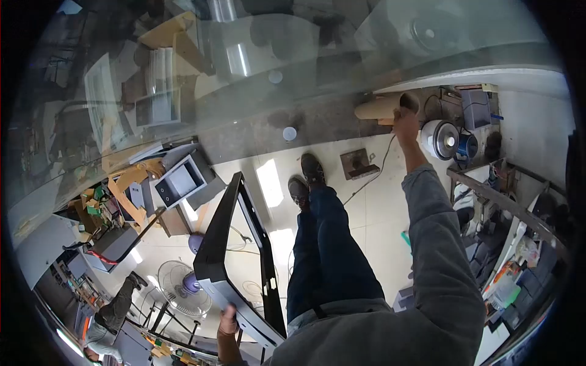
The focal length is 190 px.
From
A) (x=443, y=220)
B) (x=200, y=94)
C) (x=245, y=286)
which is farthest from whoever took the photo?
(x=245, y=286)

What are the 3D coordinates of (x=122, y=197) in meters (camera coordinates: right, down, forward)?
(-1.336, 0.154, 1.004)

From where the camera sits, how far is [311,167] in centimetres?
104.1

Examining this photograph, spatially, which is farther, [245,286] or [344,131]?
[245,286]

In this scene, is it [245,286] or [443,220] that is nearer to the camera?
[443,220]

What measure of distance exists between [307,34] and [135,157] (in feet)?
3.992

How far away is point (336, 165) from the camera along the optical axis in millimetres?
1071

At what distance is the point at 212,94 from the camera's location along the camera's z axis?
0.953m

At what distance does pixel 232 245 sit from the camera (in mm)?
1240

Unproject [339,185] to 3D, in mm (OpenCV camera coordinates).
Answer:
(275, 47, 1113)

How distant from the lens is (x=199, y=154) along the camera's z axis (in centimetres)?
104.3

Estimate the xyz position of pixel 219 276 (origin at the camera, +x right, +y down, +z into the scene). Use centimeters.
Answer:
(-15.3, 20.5, 32.8)

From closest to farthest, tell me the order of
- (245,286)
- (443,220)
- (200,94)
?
(443,220), (200,94), (245,286)

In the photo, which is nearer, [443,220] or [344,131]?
[443,220]

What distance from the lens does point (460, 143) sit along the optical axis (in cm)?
101.8

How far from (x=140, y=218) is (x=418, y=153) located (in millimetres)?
1725

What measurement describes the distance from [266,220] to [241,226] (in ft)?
0.624

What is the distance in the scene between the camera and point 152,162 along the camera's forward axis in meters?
1.009

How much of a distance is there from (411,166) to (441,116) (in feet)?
3.187

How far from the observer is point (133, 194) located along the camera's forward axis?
3.353 ft

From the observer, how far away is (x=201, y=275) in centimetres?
33.6

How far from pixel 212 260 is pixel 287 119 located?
2.708 feet

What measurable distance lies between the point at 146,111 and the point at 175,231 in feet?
2.925
